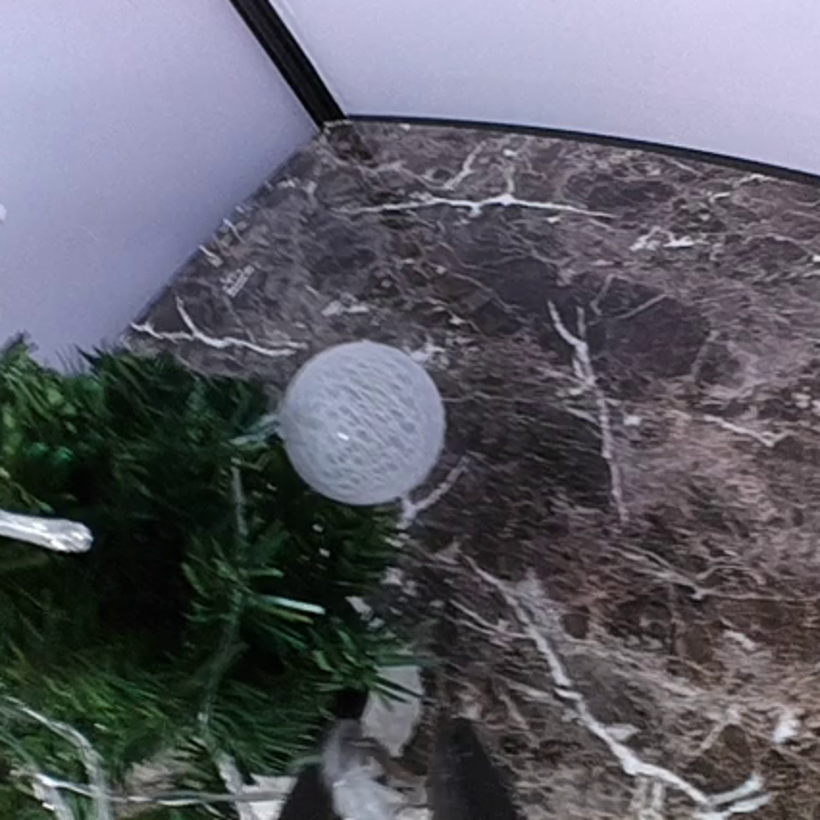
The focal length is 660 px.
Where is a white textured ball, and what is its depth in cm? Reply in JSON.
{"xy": [362, 418], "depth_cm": 19.1}
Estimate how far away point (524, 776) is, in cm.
27.1
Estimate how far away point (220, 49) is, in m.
0.698
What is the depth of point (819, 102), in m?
0.352
